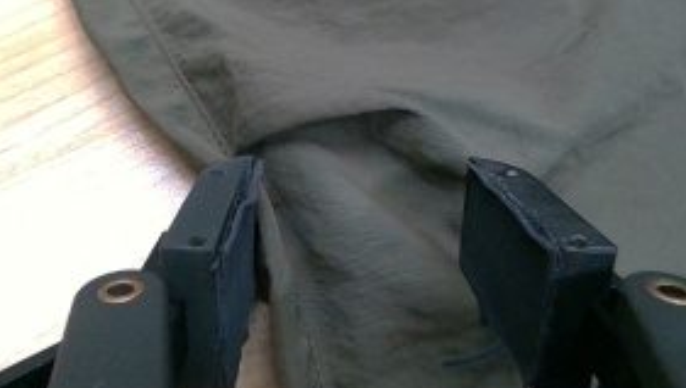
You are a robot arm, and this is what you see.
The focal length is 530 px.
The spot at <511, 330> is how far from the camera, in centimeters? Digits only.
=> 8.3
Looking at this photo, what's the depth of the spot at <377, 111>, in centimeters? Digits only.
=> 11.0
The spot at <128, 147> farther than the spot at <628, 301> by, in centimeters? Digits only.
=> 3.3
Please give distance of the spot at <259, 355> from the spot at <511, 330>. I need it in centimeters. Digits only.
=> 4.2
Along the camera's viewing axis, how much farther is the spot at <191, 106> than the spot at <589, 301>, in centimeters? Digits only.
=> 3.1
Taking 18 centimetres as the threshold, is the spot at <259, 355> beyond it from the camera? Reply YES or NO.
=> NO
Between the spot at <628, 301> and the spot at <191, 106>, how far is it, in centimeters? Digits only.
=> 8.1
